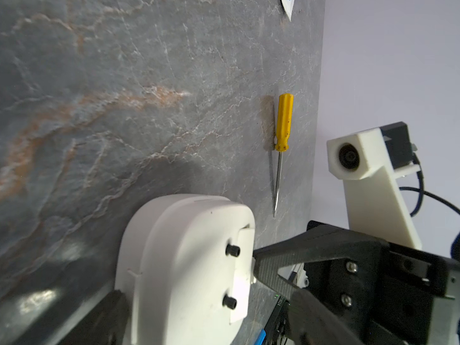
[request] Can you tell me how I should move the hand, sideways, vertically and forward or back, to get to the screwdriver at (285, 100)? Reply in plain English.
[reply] Relative to the jaws and in their own frame, the screwdriver is 10.0 cm right, 5.3 cm up and 21.5 cm forward.
